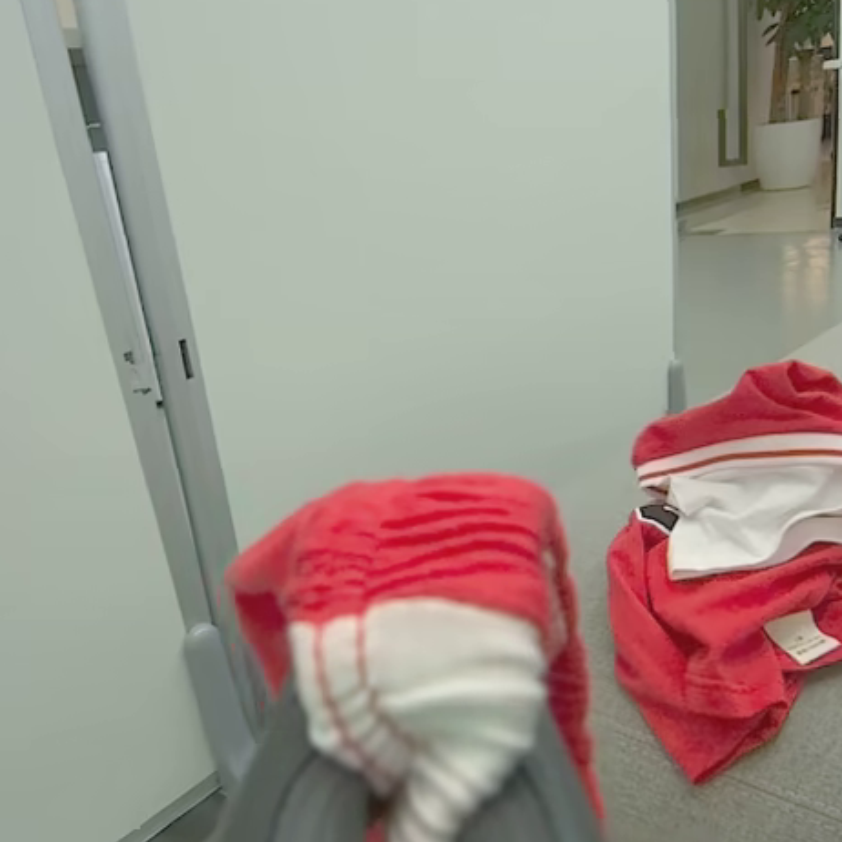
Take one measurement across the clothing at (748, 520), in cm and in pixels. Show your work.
Physical size: about 15.4 cm
Opposite edges: (699, 407), (814, 669)
Size in pixels = sqrt((814 - 699)^2 + (669 - 407)^2) = 286 px
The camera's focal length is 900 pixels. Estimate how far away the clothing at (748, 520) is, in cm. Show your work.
Distance from the camera = focal length * physical size / size in pixels = 900 * 15.4 / 286 = 48.5 cm
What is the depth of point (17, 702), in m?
0.721
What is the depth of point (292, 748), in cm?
7.4
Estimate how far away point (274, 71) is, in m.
0.811
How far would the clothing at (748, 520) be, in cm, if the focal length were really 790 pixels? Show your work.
Distance from the camera = focal length * physical size / size in pixels = 790 * 15.4 / 286 = 42.5 cm
